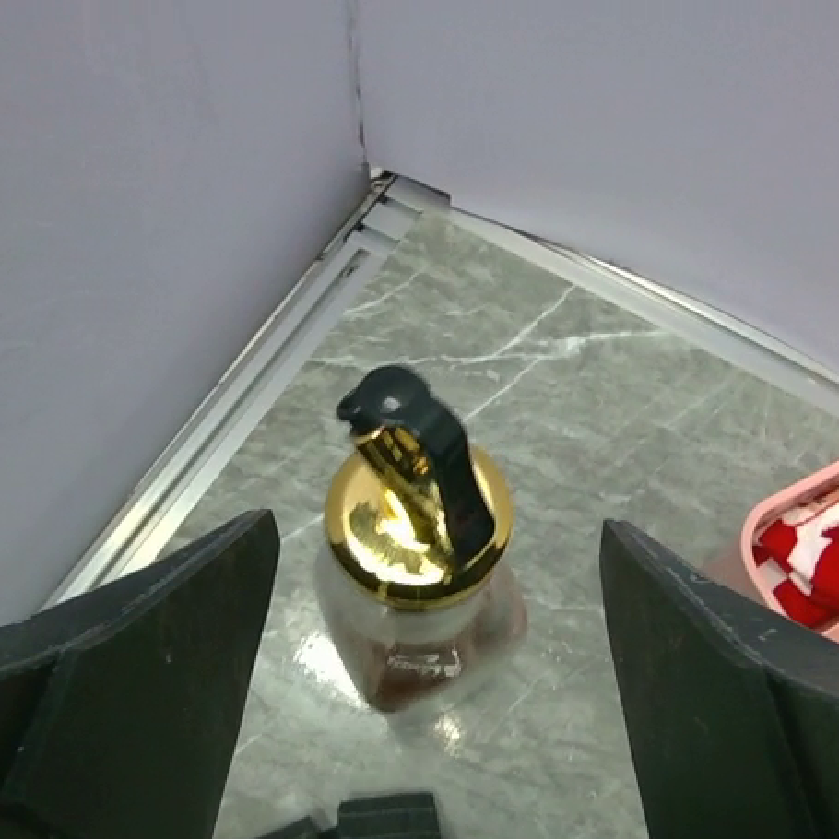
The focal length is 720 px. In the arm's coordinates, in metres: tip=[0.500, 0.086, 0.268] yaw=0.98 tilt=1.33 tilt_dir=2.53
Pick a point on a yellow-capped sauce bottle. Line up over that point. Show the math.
Yellow-capped sauce bottle: pixel (421, 600)
Spot straight below the gripper: (437, 532)
Offset right in the image ≈ -0.003 m
Offset up in the image ≈ -0.017 m
Image right, in the arm's axes = (cos(yaw), sin(yaw)) = (cos(0.98), sin(0.98)) = (0.557, 0.830)
Image up, in the arm's axes = (-sin(yaw), cos(yaw)) = (-0.830, 0.557)
Move = offset right × image right + offset up × image up = -0.003 × (0.557, 0.830) + (-0.017) × (-0.830, 0.557) = (0.012, -0.012) m
Target = tip + move = (0.500, 0.086) + (0.012, -0.012) = (0.512, 0.074) m
Distance to move = √(0.012² + (-0.012)²) = 0.017 m
Lined up before the move (within 0.02 m)? 0.017 < 0.02, so yes
